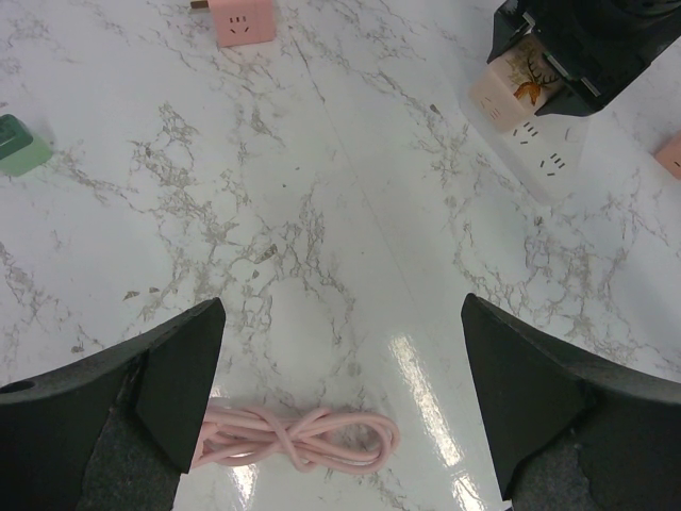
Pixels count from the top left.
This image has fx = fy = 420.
Query: In the direction the gripper is pointing, how far off is the white power strip (cm)? Don't use digits.
Result: twenty-seven centimetres
Query: Is the small pink block at pixel (245, 21) less than 60 centimetres from where the fingers end?
Result: yes
Query: What direction, left or right, puts the gripper in line with the white power strip?
Result: right
Query: If the gripper were to line up with the green block at pixel (25, 151), would it shift left or right?
Result: left
Query: How far does the hand need to go straight ahead to be even with the green block at pixel (25, 151) (cm)? Don't use digits.
Result: twenty-two centimetres
